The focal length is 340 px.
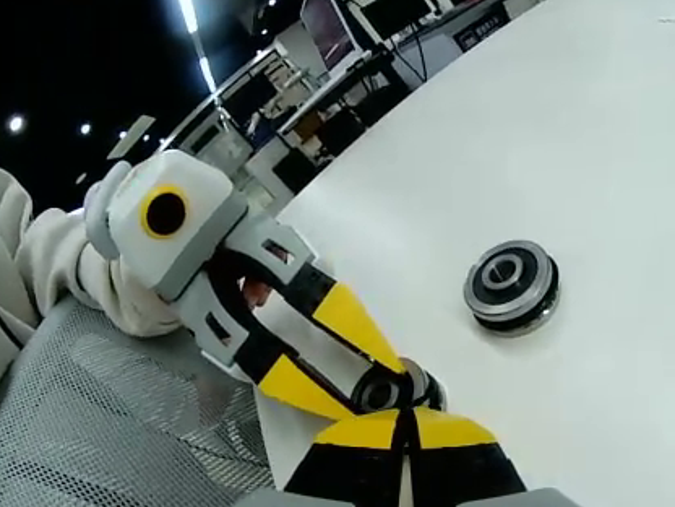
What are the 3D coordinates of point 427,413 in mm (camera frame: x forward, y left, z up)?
(102, -28, -53)

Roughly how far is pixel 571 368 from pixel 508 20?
251.7 cm

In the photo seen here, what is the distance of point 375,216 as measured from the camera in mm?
312

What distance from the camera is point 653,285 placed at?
3.62 inches

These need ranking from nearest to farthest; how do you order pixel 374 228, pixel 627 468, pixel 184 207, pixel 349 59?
pixel 627 468 < pixel 184 207 < pixel 374 228 < pixel 349 59

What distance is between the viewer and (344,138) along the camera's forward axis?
3759 millimetres

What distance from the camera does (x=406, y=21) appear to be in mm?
2325

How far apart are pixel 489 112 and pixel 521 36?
0.33 meters

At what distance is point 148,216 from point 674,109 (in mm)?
319

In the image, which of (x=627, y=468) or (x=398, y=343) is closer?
(x=627, y=468)

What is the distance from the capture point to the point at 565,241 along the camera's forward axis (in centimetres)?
14.2

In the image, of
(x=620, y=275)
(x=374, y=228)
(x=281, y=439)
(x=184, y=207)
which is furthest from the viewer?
(x=374, y=228)

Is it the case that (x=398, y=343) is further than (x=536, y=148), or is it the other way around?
(x=536, y=148)

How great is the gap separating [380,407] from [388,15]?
294.8cm

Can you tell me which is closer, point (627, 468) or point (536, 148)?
point (627, 468)

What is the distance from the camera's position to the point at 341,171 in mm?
509

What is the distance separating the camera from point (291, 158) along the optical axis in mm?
4048

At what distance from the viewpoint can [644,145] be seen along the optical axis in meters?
0.13

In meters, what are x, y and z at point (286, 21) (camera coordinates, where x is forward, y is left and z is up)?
(4.608, 0.972, 3.677)

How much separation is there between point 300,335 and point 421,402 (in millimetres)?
146

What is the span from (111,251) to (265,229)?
0.10 metres

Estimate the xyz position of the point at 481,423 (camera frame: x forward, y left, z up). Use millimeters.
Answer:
(114, -54, -67)

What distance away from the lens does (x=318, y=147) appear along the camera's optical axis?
4189 mm
